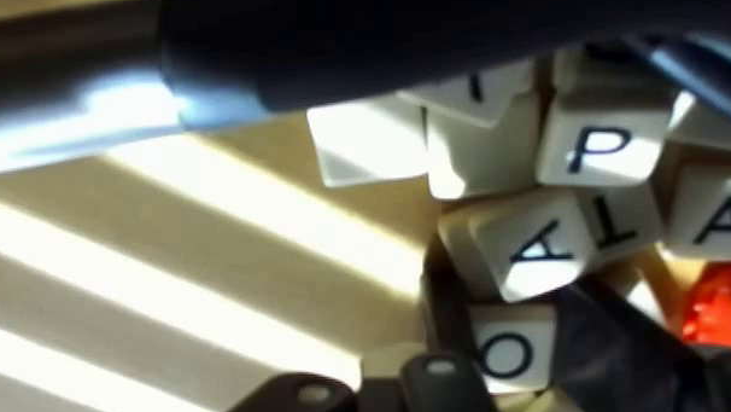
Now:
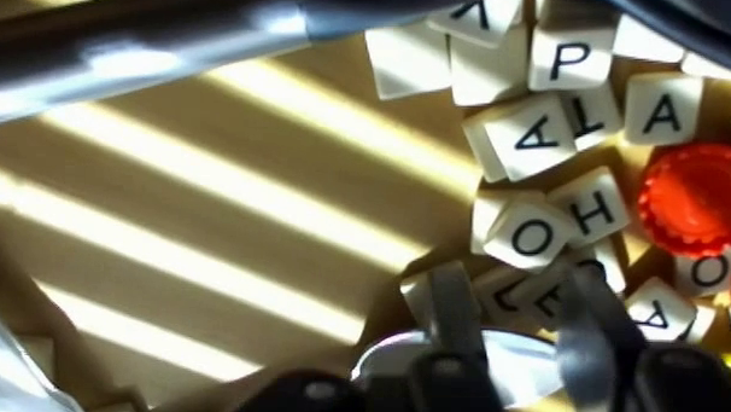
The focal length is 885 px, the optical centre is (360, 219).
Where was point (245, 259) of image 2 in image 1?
[146, 375]
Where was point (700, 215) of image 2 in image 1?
out of view
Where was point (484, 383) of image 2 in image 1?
on the gripper
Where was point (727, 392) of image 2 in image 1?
on the gripper
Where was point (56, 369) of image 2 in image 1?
out of view
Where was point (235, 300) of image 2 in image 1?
out of view
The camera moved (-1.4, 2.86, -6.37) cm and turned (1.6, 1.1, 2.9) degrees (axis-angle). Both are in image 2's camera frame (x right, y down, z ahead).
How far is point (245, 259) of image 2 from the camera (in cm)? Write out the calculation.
Same point in image 1: (146, 375)
Lens distortion: small
Corrected for the turn = (146, 375) rotated by (-1.6, -1.1, -2.9) degrees = (136, 413)
Parallax in y = 413 - 259 = 154 px
Pixels from centre = 413 - 219 = 194 px
Depth = (focal length * move down - pixels from centre * move ahead) / parallax = (885 * 2.86 - 194 * (-6.37)) / 154 = (2531.1 - (-1235.78)) / 154 = 3766.88 / 154 = 24.5 cm
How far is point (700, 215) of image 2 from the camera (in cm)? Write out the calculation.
Same point in image 1: out of view, so can't triangulate
Estimated depth ≈ 23.5 cm
